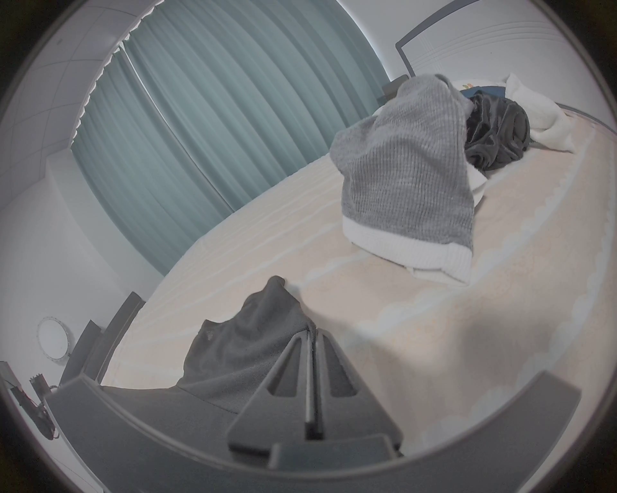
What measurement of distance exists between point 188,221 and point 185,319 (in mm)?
1654

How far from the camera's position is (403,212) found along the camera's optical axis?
12.1 centimetres

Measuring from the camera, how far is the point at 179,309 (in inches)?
13.11

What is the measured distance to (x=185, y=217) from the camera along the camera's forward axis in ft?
4.87

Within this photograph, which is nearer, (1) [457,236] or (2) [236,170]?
(1) [457,236]

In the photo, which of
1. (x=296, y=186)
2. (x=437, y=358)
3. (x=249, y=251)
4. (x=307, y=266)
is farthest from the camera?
(x=296, y=186)

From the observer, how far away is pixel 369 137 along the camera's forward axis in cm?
15.5

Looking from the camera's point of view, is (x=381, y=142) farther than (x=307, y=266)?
No

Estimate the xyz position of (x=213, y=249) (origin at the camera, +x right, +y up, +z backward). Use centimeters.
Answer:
(-36.2, -1.3, -58.5)

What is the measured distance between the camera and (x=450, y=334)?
0.07m

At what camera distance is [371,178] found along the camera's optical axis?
140mm

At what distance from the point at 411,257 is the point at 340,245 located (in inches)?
3.47

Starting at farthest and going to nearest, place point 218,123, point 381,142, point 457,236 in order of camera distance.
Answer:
1. point 218,123
2. point 381,142
3. point 457,236

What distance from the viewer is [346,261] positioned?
167mm

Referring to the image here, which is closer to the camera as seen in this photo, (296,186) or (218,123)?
(296,186)

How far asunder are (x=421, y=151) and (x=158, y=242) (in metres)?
2.48

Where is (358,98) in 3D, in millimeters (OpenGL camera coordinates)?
(399, 1175, -1017)

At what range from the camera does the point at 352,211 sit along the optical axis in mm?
176

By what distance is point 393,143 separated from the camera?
11.2 cm

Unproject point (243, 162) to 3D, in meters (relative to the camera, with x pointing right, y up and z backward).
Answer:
(-0.543, 0.698, -1.241)

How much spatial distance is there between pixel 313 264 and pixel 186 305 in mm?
344

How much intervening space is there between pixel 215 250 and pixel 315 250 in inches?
19.27

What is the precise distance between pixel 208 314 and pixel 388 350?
0.27 metres
